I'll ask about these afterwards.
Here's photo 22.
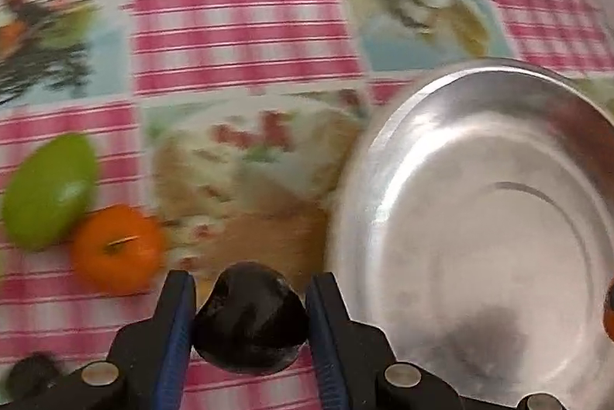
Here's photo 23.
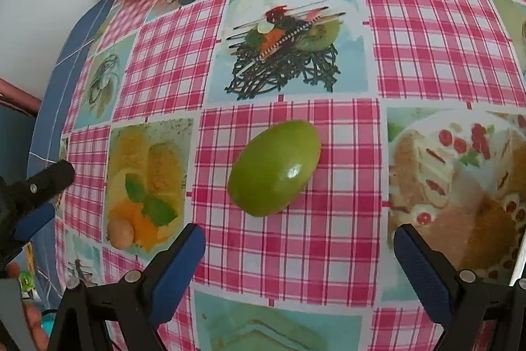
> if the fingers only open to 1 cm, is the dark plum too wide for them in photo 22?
Yes
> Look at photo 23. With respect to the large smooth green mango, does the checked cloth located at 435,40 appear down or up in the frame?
Up
